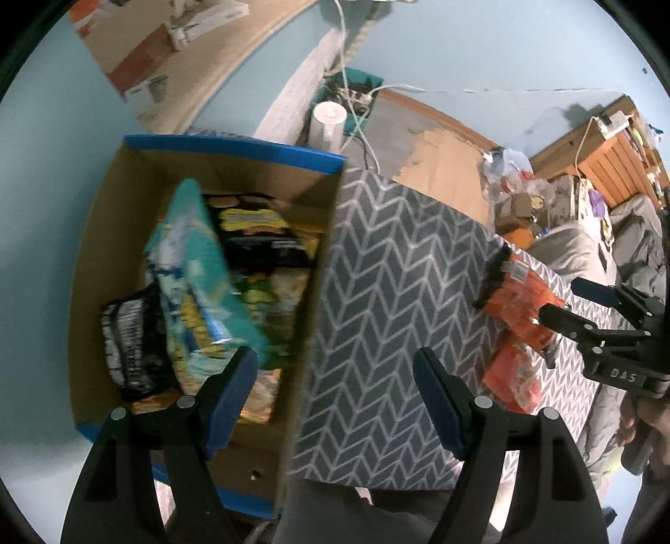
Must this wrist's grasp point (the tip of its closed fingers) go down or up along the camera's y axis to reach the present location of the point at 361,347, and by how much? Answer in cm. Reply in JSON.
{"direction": "down", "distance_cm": 3.8}

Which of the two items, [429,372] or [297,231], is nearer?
[429,372]

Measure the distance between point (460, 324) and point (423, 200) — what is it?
0.162 meters

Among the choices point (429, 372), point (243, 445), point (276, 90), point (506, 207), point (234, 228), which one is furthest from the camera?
point (506, 207)

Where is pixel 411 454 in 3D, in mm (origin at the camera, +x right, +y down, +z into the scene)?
(102, 225, 267)

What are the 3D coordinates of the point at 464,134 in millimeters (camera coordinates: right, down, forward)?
(721, -809, 1110)

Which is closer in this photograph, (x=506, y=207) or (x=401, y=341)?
(x=401, y=341)

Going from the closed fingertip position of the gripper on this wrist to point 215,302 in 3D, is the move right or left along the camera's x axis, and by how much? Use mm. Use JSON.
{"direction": "left", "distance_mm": 71}

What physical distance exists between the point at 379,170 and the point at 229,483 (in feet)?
3.759

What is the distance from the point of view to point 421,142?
1089 mm

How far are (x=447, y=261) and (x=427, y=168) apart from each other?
98.6 cm

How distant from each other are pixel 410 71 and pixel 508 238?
3.015 ft

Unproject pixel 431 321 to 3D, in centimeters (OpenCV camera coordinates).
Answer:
(11.7, 4.8, 28.5)

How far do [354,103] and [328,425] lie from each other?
3.957 feet

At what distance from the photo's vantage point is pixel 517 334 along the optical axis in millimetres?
260

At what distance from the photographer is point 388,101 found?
1084mm

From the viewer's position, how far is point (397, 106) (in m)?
1.089

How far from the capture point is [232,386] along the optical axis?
0.083m

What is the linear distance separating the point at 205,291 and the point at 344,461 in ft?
0.848

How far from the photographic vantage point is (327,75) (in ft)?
2.782

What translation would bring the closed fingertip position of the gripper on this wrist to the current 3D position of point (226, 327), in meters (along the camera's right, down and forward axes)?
(-0.064, -0.007, 0.014)

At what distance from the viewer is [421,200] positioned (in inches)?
11.65

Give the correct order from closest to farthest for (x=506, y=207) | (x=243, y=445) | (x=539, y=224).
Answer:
(x=243, y=445) < (x=539, y=224) < (x=506, y=207)

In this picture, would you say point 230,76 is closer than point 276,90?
Yes

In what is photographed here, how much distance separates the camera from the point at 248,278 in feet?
0.650

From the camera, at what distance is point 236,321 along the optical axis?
0.498 ft

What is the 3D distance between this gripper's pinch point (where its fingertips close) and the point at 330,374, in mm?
152
